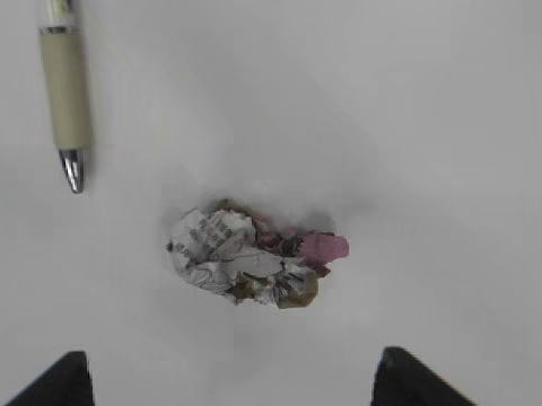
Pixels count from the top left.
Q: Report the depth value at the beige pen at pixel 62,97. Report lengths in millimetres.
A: About 186 mm.
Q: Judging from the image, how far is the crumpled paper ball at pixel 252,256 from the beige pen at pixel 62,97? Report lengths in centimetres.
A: About 8.3 cm.
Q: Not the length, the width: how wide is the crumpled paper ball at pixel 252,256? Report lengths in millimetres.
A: About 34 mm.
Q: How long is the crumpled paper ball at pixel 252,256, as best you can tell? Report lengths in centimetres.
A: About 5.8 cm.
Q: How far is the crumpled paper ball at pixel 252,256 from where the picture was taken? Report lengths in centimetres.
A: About 19.3 cm.
